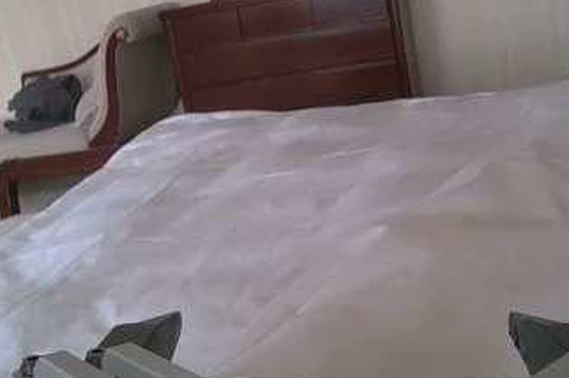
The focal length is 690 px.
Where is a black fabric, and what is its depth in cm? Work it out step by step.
Pixel: (45, 105)
Opposite edges: (9, 106), (76, 101)
Apparent size = √((76 − 9)² + (106 − 101)²) = 67 px
Real size ≈ 36.4 cm
Depth = focal length × real size ÷ apparent size = 690 × 36.4 ÷ 67 = 374.9 cm
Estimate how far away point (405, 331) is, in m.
0.35
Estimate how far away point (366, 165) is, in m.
1.27
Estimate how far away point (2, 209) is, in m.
2.07
